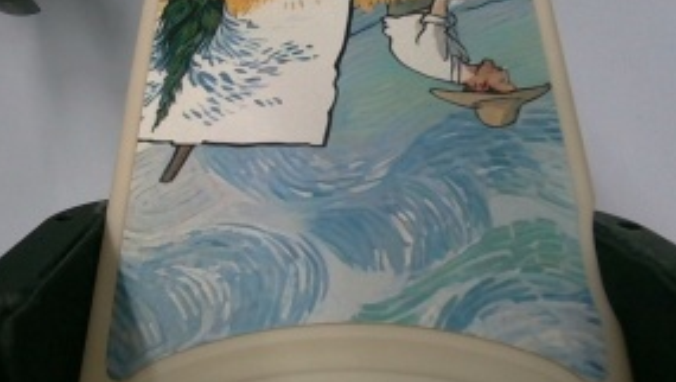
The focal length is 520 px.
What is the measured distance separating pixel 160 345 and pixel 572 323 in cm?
5.8

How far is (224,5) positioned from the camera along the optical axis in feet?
0.295

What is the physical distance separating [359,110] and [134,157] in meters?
0.037

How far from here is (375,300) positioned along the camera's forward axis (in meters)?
0.075

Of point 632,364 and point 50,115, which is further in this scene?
point 50,115

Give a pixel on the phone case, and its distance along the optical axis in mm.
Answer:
(352, 198), 80 mm

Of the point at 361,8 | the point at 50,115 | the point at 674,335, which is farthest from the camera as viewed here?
the point at 50,115

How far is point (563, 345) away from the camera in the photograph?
0.075m

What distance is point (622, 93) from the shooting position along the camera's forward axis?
0.708 ft

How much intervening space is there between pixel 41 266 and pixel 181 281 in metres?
0.019

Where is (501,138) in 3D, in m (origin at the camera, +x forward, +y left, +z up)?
(0.085, -0.026, 0.008)

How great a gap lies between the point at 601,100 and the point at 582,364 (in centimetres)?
16.7

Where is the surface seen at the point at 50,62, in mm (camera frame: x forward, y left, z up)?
(213, 126, 56)

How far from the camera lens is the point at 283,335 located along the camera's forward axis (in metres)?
0.072

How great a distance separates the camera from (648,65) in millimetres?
221

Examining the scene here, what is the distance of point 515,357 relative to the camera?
74 millimetres

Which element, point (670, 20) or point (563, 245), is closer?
point (563, 245)

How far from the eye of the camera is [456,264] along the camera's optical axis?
0.255 feet
